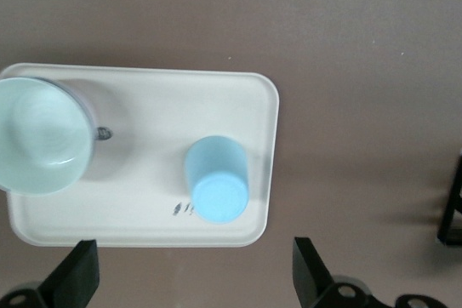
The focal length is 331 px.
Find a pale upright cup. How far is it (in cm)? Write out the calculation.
Pixel: (25, 135)
Endpoints: (27, 77), (27, 194)
Size in the image = 194 − 77 = 117 px
Real size ≈ 11.7 cm
Depth = focal length × real size / size in the image = 331 × 11.7 / 117 = 33.1 cm
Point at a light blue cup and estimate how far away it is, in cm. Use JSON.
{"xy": [217, 179], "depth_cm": 30.7}
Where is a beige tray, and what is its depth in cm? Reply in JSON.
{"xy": [155, 95], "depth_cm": 36.5}
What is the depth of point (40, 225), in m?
0.397
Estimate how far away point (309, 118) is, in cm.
38.7
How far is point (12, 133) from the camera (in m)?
0.345
